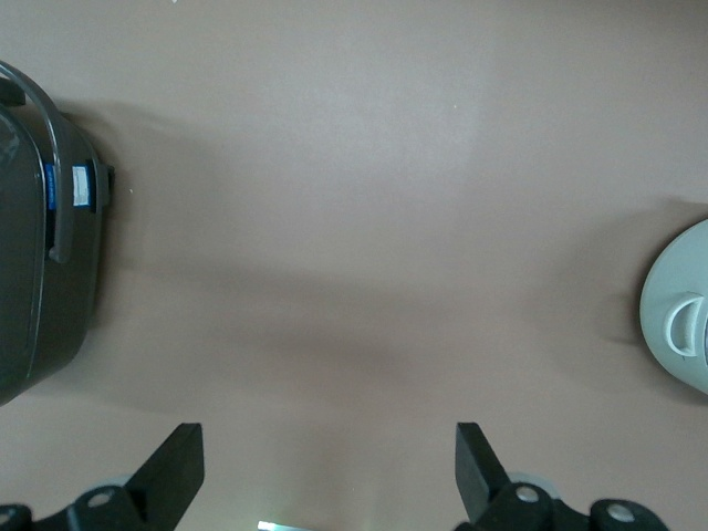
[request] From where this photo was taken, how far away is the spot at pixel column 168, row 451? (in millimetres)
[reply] 131 millimetres
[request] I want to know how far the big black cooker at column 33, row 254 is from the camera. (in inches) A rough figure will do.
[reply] 17 inches
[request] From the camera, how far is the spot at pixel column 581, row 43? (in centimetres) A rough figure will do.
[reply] 54 centimetres
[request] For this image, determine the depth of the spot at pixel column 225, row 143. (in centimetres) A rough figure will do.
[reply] 56 centimetres
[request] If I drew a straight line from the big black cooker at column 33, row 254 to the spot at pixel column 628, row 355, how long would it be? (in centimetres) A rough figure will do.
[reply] 76 centimetres
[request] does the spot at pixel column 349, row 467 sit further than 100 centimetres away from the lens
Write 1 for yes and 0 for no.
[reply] 0
